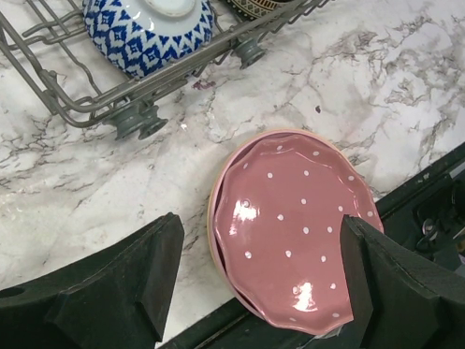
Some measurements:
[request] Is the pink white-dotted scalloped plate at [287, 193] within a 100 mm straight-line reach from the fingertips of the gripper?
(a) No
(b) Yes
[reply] a
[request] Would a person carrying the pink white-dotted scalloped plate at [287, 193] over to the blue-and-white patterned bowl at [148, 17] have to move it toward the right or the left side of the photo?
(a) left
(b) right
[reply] a
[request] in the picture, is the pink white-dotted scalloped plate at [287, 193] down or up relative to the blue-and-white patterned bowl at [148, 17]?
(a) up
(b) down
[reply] b
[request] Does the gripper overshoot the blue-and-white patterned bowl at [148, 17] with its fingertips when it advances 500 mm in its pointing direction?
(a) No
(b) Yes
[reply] b
